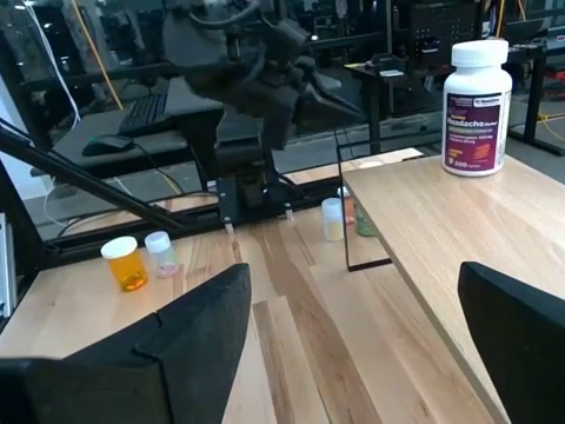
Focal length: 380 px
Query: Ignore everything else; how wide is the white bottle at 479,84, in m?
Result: ~0.062 meters
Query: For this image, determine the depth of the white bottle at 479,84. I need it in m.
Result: ~0.359 meters
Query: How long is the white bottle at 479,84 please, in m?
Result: ~0.133 meters
